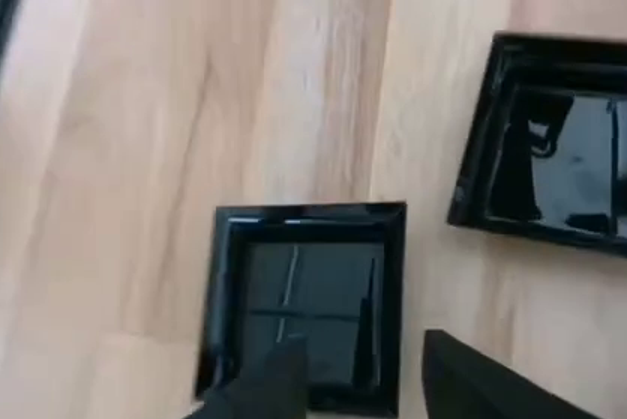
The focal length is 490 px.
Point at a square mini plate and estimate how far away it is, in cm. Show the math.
Location: (306, 259)
Opposite edges: (206, 302), (399, 310)
Span in pixels = √((399 - 206)² + (310 - 302)²) = 193 px
Real span ≈ 6.3 cm
Depth = focal length × real span / span in pixels = 490 × 6.3 / 193 = 16.0 cm
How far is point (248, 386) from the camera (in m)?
0.076
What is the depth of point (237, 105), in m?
0.183
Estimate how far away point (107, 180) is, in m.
0.193
